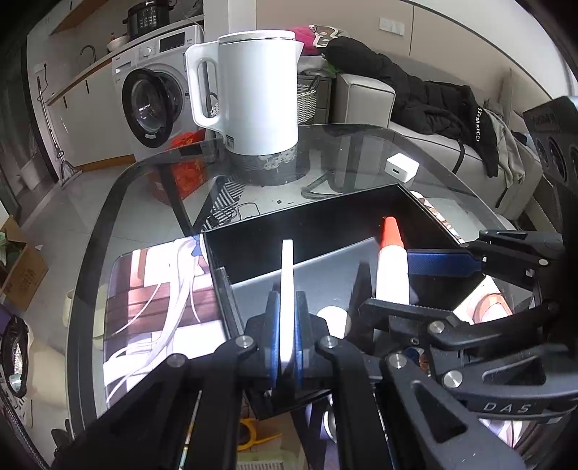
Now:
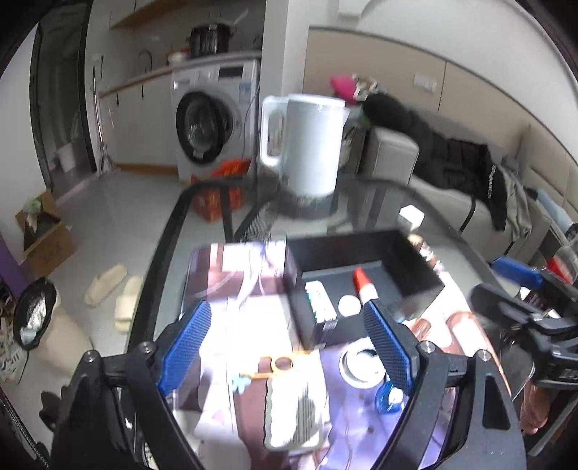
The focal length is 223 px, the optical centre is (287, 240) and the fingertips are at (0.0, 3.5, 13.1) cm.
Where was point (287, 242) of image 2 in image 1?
[206, 237]
